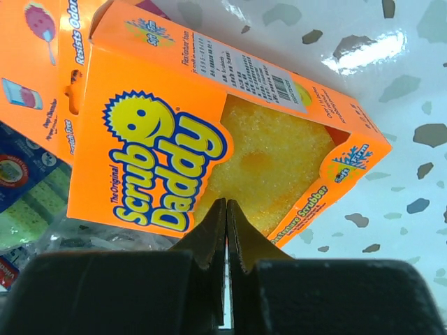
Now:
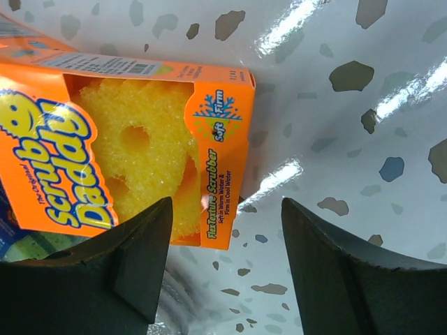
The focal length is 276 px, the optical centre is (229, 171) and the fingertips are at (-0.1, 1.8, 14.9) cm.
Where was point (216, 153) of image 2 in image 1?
[327, 190]
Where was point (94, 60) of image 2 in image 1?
[231, 61]
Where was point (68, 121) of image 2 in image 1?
[204, 140]
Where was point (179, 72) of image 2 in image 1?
[319, 103]
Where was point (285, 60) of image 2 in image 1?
[388, 101]
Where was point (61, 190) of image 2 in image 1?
[148, 195]
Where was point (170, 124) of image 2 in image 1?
[301, 159]
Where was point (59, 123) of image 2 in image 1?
[190, 139]
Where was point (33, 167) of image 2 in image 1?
[125, 170]
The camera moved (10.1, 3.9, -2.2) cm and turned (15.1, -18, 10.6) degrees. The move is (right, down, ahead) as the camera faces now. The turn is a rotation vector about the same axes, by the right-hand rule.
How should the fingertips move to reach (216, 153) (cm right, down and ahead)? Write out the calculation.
Same point in image 1: (327, 190)
Lens distortion: small
With the camera's turn undone = (327, 190) rotated by (-15.1, 18, -10.6) degrees = (460, 245)
Shift in x = 460 - 216 = 244 px
Pixels from centre = 460 - 229 = 231 px
Depth = (focal length * move right - pixels from centre * move ahead) / shift = (276 * 10.1 - 231 * (-2.2)) / 244 = (2787.6 - (-508.2)) / 244 = 3295.8 / 244 = 13.5 cm
Right of the camera = (x - centre x) * depth / focal length = (216 - 229) * 13.5 / 276 = -0.6 cm
Down from the camera = (y - centre y) * depth / focal length = (153 - 171) * 13.5 / 276 = -0.9 cm
From the fingertips = (right, down, depth) - fingertips = (-0.6, -0.9, 13.5) - (-0.1, 1.8, 14.9) = (-0.5, -2.7, -1.4) cm
If I closed now, would that point be between the fingertips? no
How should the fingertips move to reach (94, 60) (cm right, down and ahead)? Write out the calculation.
Same point in image 1: (231, 61)
Lens distortion: small
With the camera's turn undone = (231, 61) rotated by (-15.1, 18, -10.6) degrees = (304, 130)
Shift in x = 304 - 94 = 210 px
Pixels from centre = 304 - 229 = 75 px
Depth = (focal length * move right - pixels from centre * move ahead) / shift = (276 * 10.1 - 75 * (-2.2)) / 210 = (2787.6 - (-165)) / 210 = 2952.6 / 210 = 14.1 cm
Right of the camera ~ -7.0 cm
Down from the camera ~ -5.8 cm
From the fingertips = (right, down, depth) - fingertips = (-7.0, -5.8, 14.1) - (-0.1, 1.8, 14.9) = (-6.9, -7.6, -0.8) cm
If I closed now, would that point be between the fingertips? no
